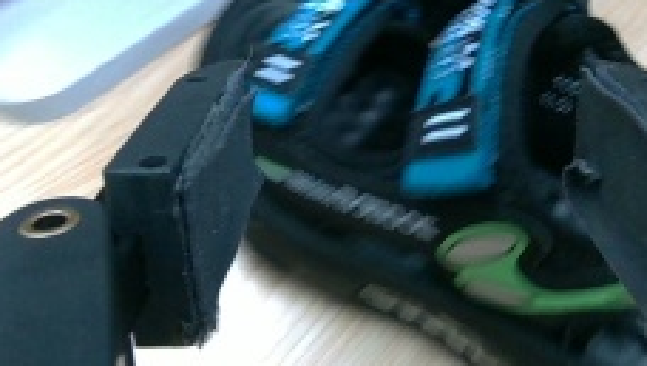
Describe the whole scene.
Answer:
A black sandal with blue straps and green trim rests on a light wood-grain surface. Black gripper fingers with rough-edged pads reach in from the left and right sides. Part of a pale, smooth object is visible in the upper left corner.
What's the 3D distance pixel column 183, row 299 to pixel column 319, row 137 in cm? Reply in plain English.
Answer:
8.4 cm or so.
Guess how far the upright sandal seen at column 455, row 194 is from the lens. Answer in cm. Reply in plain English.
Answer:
13.1 cm from the camera.
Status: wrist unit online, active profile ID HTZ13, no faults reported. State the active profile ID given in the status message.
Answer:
The profile ID is HTZ13.
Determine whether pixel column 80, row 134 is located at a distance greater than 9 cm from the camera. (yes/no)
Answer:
yes
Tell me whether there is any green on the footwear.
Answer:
Yes, there is a green piece on its side.
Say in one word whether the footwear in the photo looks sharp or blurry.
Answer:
Blurry
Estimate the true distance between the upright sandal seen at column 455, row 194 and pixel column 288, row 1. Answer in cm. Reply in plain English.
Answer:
About 10.3 cm.
